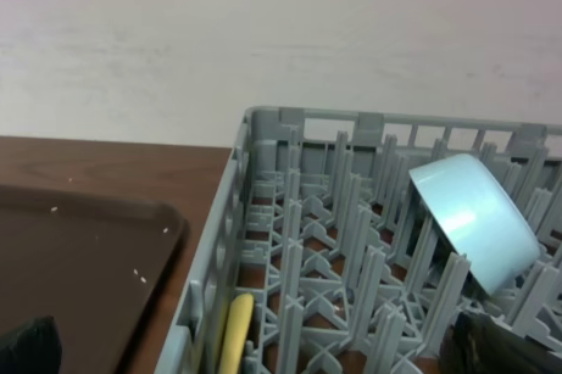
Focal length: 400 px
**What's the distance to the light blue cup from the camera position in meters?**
about 0.280 m

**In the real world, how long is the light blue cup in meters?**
about 0.104 m

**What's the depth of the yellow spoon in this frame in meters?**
about 0.261 m

